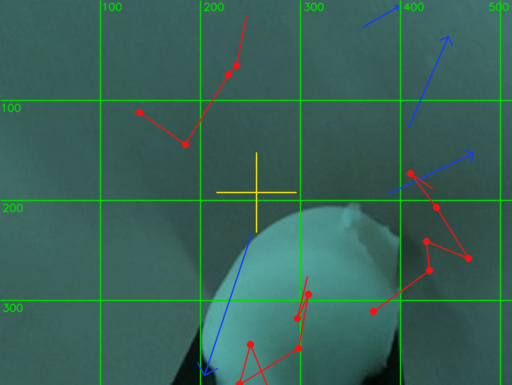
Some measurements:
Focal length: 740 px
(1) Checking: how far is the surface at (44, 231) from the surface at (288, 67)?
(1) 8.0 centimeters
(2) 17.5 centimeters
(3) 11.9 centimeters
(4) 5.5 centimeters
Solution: (1) 8.0 centimeters
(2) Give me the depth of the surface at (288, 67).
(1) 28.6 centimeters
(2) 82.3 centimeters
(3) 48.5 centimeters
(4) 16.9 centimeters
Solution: (4) 16.9 centimeters
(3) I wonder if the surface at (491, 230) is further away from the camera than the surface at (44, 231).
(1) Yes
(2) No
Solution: (2) No
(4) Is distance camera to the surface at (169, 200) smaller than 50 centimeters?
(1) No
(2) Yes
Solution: (2) Yes
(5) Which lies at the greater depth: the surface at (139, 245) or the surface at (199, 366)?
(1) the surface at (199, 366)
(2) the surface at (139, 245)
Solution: (2) the surface at (139, 245)
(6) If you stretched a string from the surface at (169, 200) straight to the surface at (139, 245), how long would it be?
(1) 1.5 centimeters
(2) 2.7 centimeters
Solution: (1) 1.5 centimeters
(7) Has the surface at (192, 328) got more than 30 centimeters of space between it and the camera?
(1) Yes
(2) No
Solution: (2) No
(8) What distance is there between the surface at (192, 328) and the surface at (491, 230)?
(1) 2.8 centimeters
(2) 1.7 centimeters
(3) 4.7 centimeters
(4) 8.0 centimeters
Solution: (4) 8.0 centimeters
